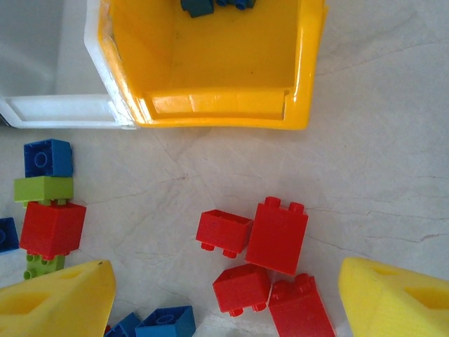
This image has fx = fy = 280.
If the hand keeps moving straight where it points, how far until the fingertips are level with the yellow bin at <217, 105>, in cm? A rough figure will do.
11 cm.

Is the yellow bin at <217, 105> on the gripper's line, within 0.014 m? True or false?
False.

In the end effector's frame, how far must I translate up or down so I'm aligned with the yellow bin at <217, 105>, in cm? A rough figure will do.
Up 3 cm.

